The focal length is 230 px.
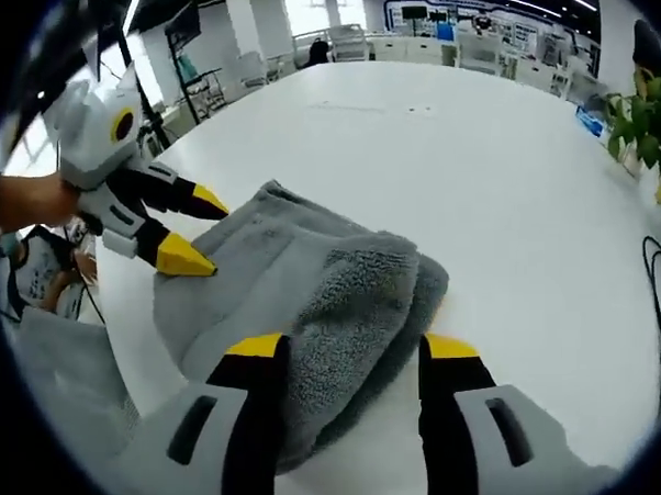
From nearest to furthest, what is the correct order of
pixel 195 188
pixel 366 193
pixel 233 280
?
1. pixel 233 280
2. pixel 195 188
3. pixel 366 193

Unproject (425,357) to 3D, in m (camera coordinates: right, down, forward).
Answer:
(0.039, 0.047, 0.084)

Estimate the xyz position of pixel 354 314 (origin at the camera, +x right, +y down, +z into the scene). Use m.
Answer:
(0.010, 0.031, 0.102)

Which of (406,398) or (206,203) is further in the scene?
(206,203)

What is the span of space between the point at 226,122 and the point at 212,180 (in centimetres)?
32.5

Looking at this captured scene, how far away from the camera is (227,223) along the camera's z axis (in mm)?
197

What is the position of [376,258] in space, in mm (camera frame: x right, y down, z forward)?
(20, 5, 101)

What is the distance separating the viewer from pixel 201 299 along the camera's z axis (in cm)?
15.0

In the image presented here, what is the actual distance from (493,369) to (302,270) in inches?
5.74

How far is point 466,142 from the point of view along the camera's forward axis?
26.2cm

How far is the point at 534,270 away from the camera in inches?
5.54

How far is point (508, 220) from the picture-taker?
176 millimetres

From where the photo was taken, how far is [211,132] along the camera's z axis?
0.516 metres

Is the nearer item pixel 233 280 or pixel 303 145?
pixel 233 280

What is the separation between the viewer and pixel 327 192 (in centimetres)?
24.8

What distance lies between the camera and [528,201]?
0.595 feet

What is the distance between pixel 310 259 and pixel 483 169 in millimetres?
234

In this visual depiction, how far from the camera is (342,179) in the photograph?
25.8 cm

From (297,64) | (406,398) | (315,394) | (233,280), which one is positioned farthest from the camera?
(297,64)

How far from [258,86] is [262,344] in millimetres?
3455

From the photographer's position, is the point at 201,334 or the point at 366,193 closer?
the point at 201,334

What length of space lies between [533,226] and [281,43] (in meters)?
5.003

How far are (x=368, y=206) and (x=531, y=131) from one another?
372 millimetres
